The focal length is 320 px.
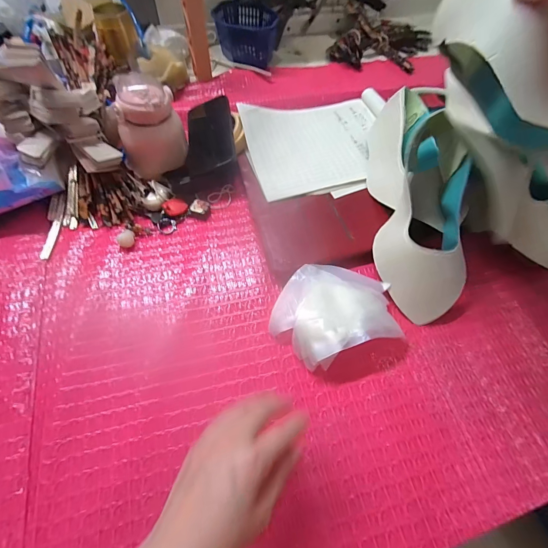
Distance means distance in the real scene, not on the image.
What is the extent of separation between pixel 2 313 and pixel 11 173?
0.19 m

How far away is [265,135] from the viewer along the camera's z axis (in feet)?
1.75

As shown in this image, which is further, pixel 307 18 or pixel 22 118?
pixel 307 18

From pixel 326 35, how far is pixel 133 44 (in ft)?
1.41

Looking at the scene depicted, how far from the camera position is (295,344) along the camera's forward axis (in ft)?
1.23

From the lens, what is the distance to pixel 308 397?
1.176ft

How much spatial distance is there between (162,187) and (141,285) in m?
0.16

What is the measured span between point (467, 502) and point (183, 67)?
0.73 m

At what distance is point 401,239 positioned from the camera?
16.12 inches

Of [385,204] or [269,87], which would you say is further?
[269,87]

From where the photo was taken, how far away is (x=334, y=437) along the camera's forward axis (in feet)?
1.12

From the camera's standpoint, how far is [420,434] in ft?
1.13

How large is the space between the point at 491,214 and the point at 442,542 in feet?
1.10

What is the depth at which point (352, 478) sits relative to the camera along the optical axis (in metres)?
0.32

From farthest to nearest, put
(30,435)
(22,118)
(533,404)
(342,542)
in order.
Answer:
(22,118), (533,404), (30,435), (342,542)

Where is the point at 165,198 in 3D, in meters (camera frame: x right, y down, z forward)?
(-0.162, -0.114, 0.480)

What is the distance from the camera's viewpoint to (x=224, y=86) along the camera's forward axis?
23.17 inches

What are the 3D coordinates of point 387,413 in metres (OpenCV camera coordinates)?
(0.126, 0.154, 0.353)

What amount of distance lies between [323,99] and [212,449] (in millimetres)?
618

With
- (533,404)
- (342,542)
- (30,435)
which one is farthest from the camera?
(533,404)

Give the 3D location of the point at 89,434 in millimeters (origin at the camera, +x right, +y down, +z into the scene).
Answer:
(-189, 165, 333)

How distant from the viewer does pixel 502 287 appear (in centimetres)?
43.1

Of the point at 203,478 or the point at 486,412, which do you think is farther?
the point at 486,412
